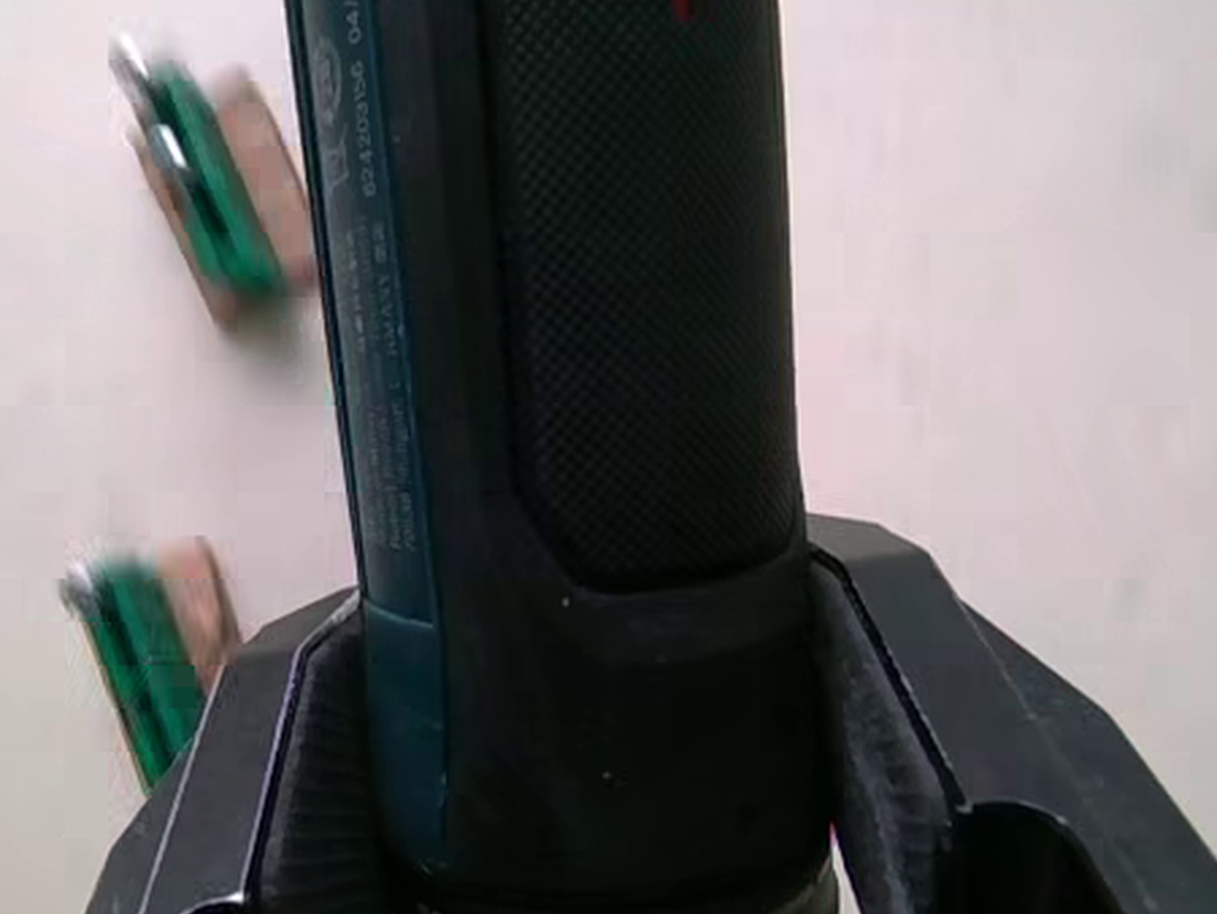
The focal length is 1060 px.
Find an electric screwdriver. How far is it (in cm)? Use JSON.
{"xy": [542, 114], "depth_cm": 6.5}
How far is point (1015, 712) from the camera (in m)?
0.07
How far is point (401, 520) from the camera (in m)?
0.07
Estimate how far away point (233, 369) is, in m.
0.19
